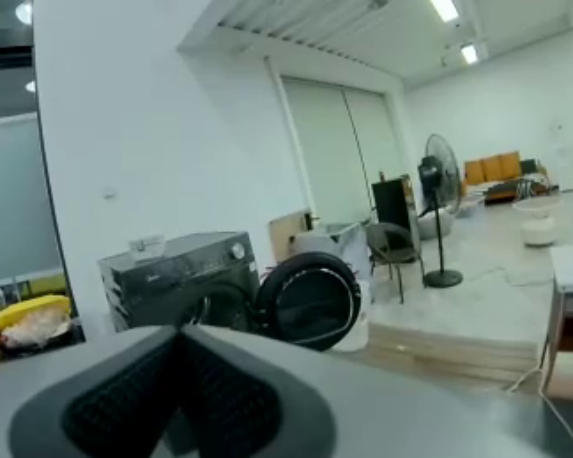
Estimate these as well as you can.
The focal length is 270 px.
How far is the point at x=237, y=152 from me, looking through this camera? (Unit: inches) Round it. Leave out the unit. 87
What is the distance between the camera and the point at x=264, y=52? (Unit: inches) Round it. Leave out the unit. 100
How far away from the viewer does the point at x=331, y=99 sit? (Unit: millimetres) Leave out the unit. 3717
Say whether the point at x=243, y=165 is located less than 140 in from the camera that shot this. yes
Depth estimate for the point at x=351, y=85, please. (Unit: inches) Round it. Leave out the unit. 160
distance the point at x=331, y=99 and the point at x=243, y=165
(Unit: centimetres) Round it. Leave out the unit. 220
